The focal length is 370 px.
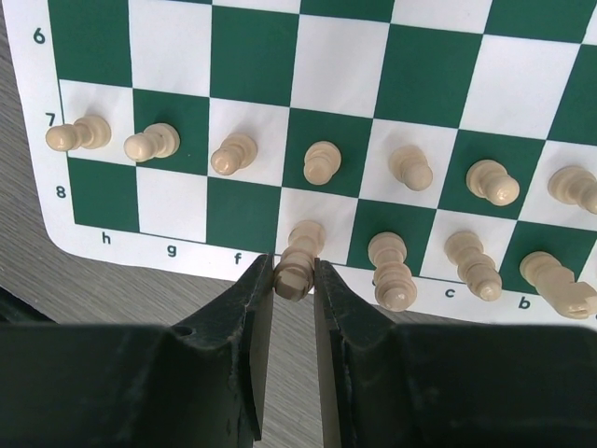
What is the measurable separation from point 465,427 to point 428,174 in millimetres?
121

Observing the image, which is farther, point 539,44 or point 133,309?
point 133,309

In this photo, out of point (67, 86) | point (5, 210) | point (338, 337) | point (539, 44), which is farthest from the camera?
point (5, 210)

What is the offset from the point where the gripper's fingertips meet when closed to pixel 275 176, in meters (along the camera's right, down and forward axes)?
(-0.009, -0.040, 0.024)

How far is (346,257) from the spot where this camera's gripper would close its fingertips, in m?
0.044

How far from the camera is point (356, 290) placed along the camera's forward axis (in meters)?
0.192

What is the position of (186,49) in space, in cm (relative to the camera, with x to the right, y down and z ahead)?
(-5.0, -7.6, 15.8)

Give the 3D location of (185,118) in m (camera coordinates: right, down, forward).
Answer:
(-0.053, -0.049, 0.169)

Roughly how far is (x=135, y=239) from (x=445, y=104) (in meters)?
0.167

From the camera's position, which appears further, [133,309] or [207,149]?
[133,309]

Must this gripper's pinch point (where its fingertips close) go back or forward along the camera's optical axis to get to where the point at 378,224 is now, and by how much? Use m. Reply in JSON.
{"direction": "forward", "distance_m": 0.027}

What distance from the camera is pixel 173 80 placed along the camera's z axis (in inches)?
6.44

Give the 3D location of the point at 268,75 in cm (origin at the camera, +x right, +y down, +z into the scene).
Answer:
(-1.4, -6.4, 15.7)

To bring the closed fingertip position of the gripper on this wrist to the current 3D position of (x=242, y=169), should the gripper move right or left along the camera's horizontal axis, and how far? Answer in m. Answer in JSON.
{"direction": "left", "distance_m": 0.024}

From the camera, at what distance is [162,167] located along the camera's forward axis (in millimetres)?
180

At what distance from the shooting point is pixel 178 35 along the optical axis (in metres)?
0.156

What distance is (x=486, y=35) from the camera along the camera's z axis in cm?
14.2

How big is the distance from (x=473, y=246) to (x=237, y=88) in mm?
127

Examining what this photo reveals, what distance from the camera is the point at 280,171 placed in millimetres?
173

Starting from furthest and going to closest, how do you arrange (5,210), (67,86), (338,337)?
(5,210)
(67,86)
(338,337)

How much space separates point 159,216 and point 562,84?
19.1cm

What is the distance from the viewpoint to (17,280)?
0.219m

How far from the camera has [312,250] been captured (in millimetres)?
160

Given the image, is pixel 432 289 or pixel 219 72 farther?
pixel 432 289

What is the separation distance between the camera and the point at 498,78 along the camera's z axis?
0.482 feet

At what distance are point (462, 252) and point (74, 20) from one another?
7.88 inches
